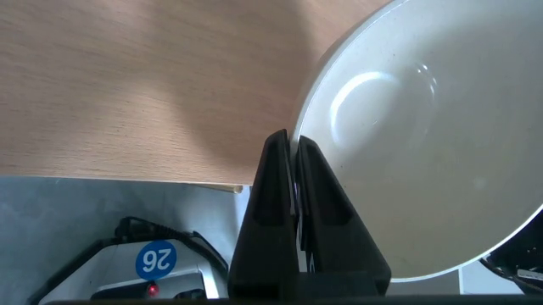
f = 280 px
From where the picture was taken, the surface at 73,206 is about 72.0 cm away.
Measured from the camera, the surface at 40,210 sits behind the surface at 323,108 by 52.1 cm.
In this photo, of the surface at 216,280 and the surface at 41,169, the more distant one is the surface at 216,280.
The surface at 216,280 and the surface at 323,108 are 72.2 cm apart.
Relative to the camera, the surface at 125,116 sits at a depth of 13.9 cm.
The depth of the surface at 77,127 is 12.7 cm.
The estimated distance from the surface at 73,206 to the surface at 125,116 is 74.1 cm.
